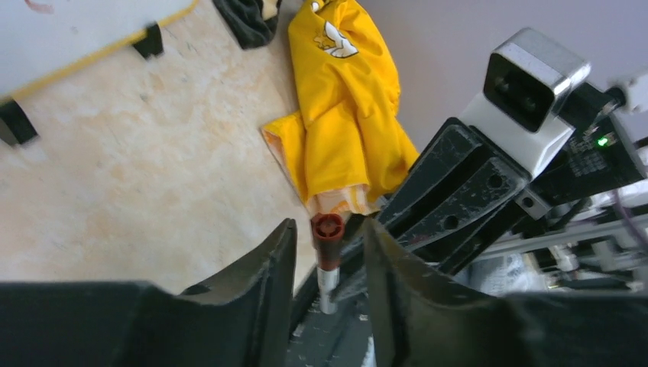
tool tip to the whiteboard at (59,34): 245 mm
